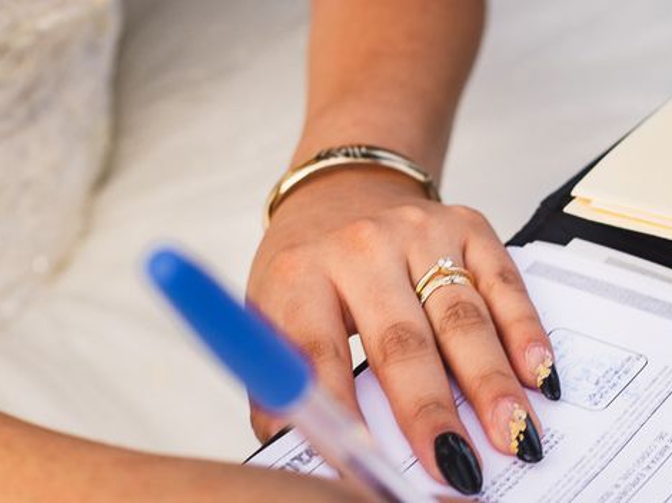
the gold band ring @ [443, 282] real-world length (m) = 0.02
